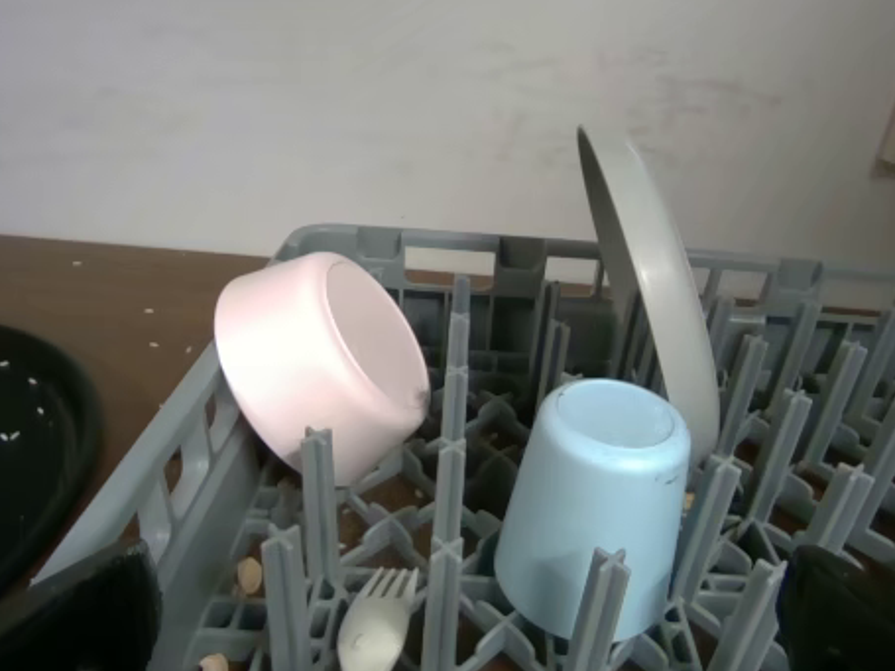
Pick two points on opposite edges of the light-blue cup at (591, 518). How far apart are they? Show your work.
Physical size ~ 10.1 cm
Edge pixels: (569, 636), (617, 382)
Size in the image = sqrt((617 - 569)**2 + (636 - 382)**2) = 258 px
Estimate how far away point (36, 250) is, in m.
0.606
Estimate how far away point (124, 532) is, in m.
0.222
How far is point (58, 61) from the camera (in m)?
0.560
